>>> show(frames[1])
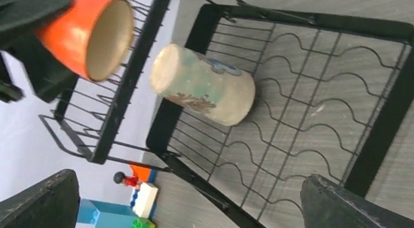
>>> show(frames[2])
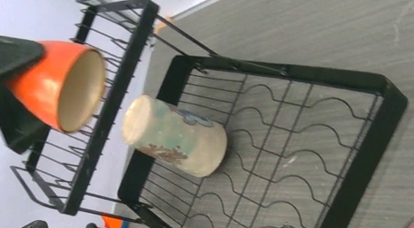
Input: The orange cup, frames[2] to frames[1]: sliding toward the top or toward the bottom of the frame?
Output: toward the top
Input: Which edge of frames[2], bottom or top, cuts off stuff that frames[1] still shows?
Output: bottom
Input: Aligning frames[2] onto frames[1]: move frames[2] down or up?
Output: up
